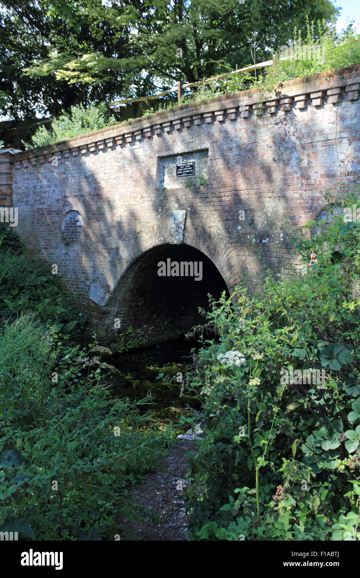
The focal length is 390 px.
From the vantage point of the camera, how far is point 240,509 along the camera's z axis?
2.51 metres

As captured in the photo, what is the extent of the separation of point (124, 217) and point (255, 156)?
3.52m

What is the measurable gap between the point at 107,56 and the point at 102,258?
10611 mm

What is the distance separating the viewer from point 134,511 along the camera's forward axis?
3129 millimetres

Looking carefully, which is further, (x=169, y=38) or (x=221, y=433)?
(x=169, y=38)

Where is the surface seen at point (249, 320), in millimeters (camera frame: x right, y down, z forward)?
(574, 260, 3268)

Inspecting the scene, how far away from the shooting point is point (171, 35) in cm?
1303

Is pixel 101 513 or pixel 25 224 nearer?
pixel 101 513

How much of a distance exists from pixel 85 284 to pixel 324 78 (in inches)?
266

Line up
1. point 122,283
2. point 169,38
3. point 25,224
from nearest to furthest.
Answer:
point 122,283
point 25,224
point 169,38

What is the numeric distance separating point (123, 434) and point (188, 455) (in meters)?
1.24

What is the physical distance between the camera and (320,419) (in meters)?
2.29

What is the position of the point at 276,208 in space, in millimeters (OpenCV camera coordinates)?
(1467, -1220, 6008)

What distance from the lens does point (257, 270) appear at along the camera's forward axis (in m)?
6.32

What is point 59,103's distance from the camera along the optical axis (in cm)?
1773

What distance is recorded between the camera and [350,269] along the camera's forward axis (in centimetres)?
266

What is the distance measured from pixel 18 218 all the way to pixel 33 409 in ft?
26.9

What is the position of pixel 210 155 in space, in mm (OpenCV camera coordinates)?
(535, -2300, 6805)

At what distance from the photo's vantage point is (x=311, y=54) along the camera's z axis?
232 inches

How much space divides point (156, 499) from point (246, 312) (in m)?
1.85

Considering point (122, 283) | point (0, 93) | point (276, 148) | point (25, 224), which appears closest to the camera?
point (276, 148)

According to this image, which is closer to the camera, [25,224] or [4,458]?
[4,458]

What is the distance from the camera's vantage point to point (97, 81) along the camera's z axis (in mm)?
14508
